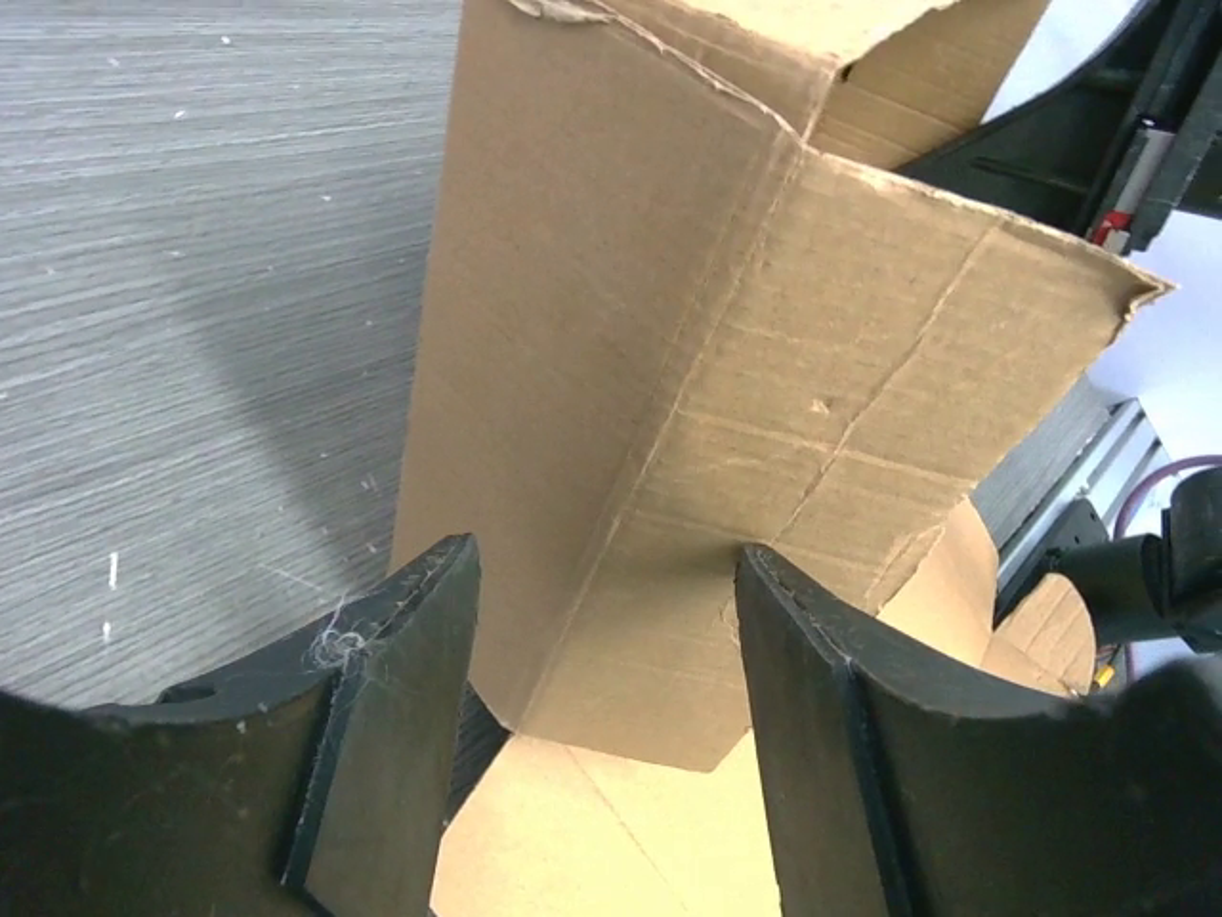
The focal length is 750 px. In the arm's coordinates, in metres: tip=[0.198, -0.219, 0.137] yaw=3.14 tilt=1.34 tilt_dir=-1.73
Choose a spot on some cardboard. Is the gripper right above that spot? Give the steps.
Cardboard: at (711, 335)
Spot straight below the gripper: (584, 554)
Offset right in the image ≈ -0.011 m, after correcting for the viewing angle (in raw pixels, the point is right of the landing spot)
Offset up in the image ≈ 0.021 m
Image right, in the arm's axes = (cos(yaw), sin(yaw)) = (cos(3.14), sin(3.14)) = (-1.000, 0.002)
Image up, in the arm's axes = (-sin(yaw), cos(yaw)) = (-0.002, -1.000)
Move = offset right × image right + offset up × image up = -0.011 × (-1.000, 0.002) + 0.021 × (-0.002, -1.000) = (0.011, -0.021) m
New position = tip + move = (0.198, -0.219) + (0.011, -0.021) = (0.209, -0.240) m
Distance to move = √(0.011² + (-0.021)²) = 0.024 m
Lined up (within 0.02 m)? 0.024 ≥ 0.02, so no
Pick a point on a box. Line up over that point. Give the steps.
Box: at (569, 831)
Spot straight below the gripper: (584, 554)
Offset right in the image ≈ 0.065 m
Offset up in the image ≈ -0.059 m
Image right, in the arm's axes = (cos(yaw), sin(yaw)) = (cos(3.14), sin(3.14)) = (-1.000, 0.002)
Image up, in the arm's axes = (-sin(yaw), cos(yaw)) = (-0.002, -1.000)
Move = offset right × image right + offset up × image up = 0.065 × (-1.000, 0.002) + (-0.059) × (-0.002, -1.000) = (-0.065, 0.059) m
New position = tip + move = (0.198, -0.219) + (-0.065, 0.059) = (0.133, -0.160) m
Distance to move = √((-0.065)² + 0.059²) = 0.088 m
Lined up already (within 0.02 m)? 0.088 ≥ 0.02, so no
